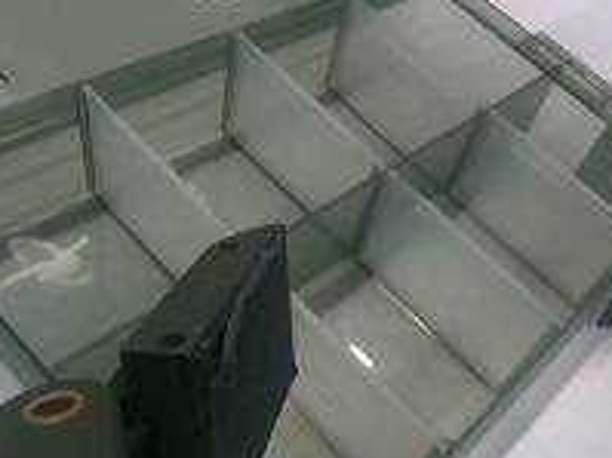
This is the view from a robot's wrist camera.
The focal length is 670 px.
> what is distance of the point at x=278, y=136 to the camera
Approximately 21.3cm.
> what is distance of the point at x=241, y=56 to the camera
The camera is 20.5cm from the point at x=241, y=56.
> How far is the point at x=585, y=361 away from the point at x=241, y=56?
Just about 14.3cm.
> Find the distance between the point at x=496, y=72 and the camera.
It's roughly 24.6cm from the lens.
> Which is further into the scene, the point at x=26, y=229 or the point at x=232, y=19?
Farther: the point at x=232, y=19
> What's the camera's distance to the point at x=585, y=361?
About 20.2cm.
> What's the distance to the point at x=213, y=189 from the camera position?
22.0cm or so.
